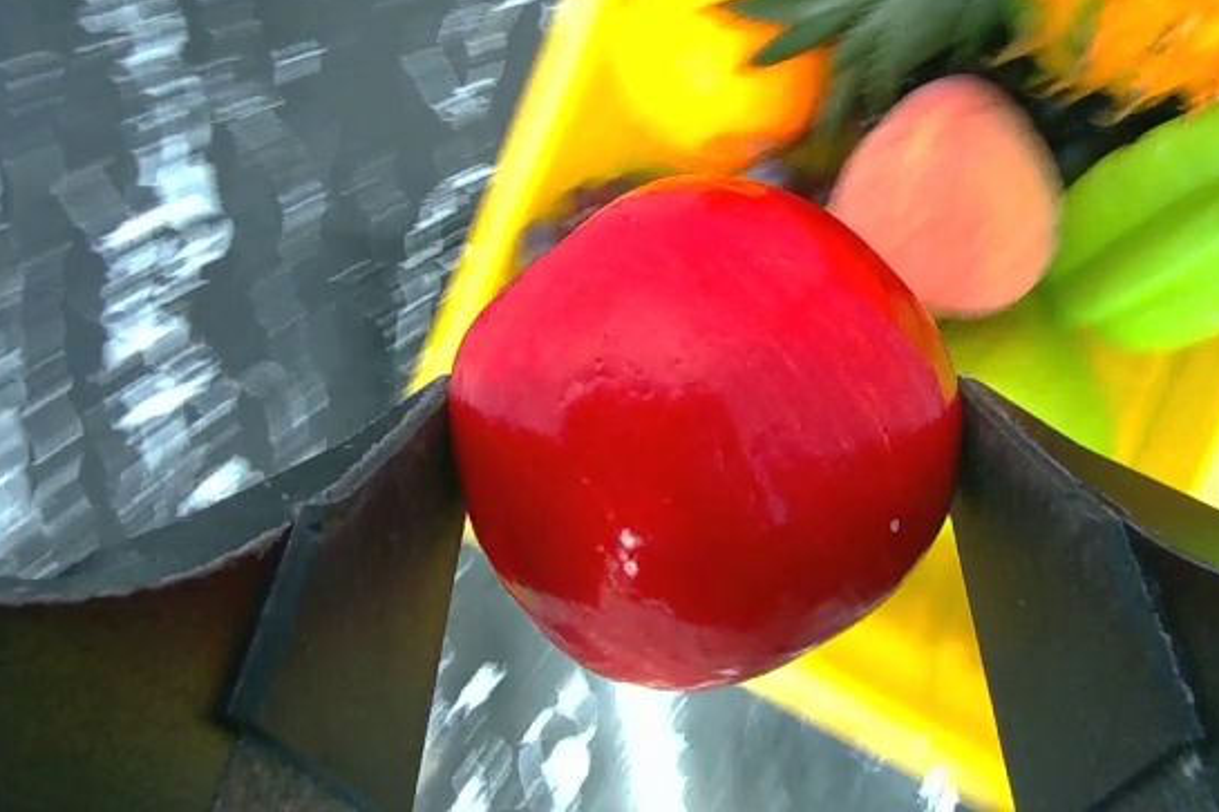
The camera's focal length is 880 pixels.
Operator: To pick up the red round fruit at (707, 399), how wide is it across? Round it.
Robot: 7 cm.
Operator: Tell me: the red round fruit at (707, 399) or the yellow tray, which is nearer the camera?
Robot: The red round fruit.
